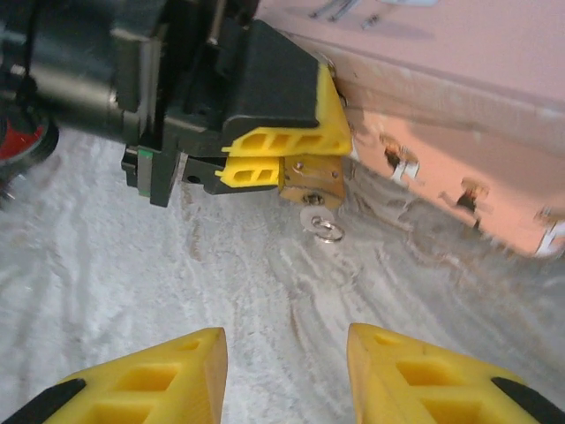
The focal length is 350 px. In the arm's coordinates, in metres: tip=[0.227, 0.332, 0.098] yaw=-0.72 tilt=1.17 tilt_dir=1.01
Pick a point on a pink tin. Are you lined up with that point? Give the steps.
Pink tin: at (441, 53)
Where the gripper would land if it went straight down: (348, 401)
Offset right in the image ≈ 0.069 m
Offset up in the image ≈ 0.102 m
Image right, in the arm's axes = (cos(yaw), sin(yaw)) = (cos(-0.72), sin(-0.72)) = (0.752, -0.659)
Image up, in the arm's axes = (-sin(yaw), cos(yaw)) = (0.659, 0.752)
Move = offset right * image right + offset up * image up = 0.069 * (0.752, -0.659) + 0.102 * (0.659, 0.752) = (0.119, 0.031) m
Target = tip + move = (0.227, 0.332) + (0.119, 0.031) = (0.346, 0.363) m
Distance to move = sqrt(0.119^2 + 0.031^2) = 0.123 m
Lined up (within 0.02 m)? 0.123 >= 0.02, so no
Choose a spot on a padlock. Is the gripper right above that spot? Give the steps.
Padlock: at (314, 181)
Where the gripper would land if it went straight down: (348, 401)
Offset right in the image ≈ 0.008 m (measured parallel to the ground, though from here the point appears left of the landing spot)
Offset up in the image ≈ 0.073 m
Image right, in the arm's axes = (cos(yaw), sin(yaw)) = (cos(-0.72), sin(-0.72)) = (0.752, -0.659)
Image up, in the arm's axes = (-sin(yaw), cos(yaw)) = (0.659, 0.752)
Move = offset right * image right + offset up * image up = 0.008 * (0.752, -0.659) + 0.073 * (0.659, 0.752) = (0.054, 0.050) m
Target = tip + move = (0.227, 0.332) + (0.054, 0.050) = (0.281, 0.382) m
Distance to move = sqrt(0.054^2 + 0.050^2) = 0.074 m
Lined up (within 0.02 m)? 0.074 >= 0.02, so no
